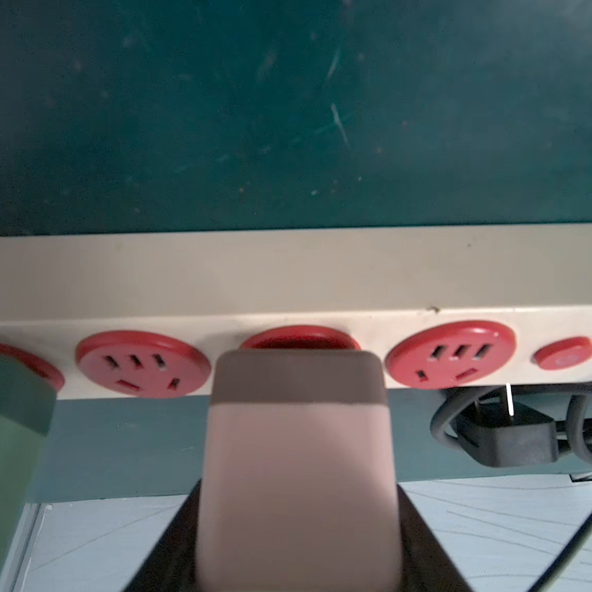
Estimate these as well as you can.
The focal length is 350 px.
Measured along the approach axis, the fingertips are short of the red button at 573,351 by 1.9 centimeters.
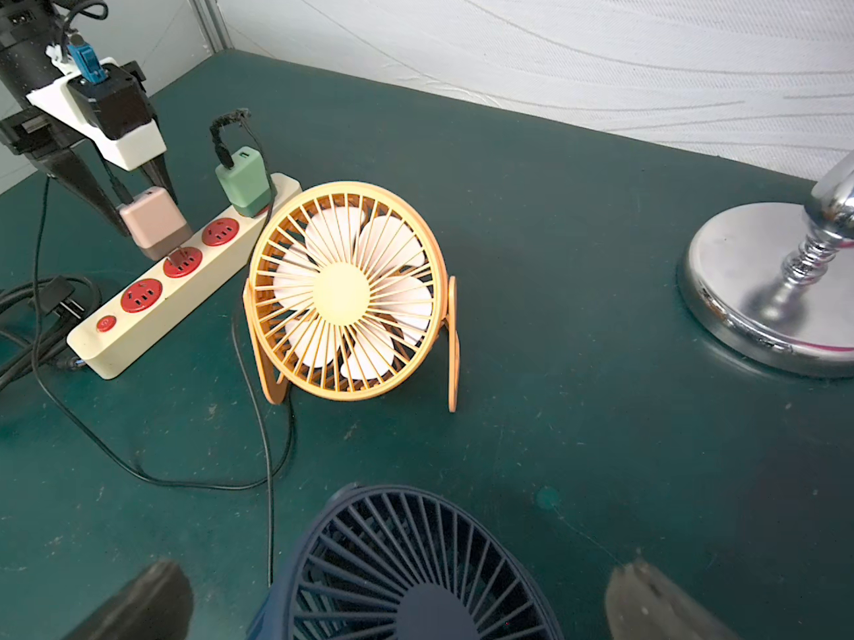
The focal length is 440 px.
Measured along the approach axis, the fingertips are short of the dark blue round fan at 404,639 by 4.0 centimeters.
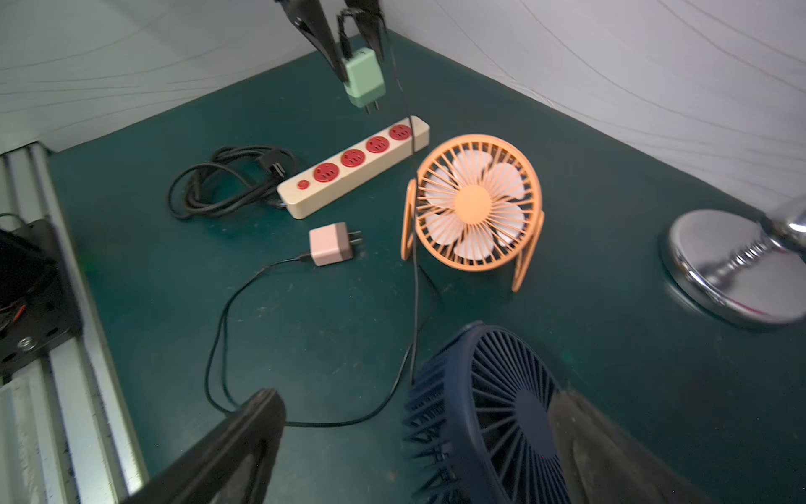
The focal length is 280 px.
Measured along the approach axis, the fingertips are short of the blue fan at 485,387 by 6.0 centimeters.
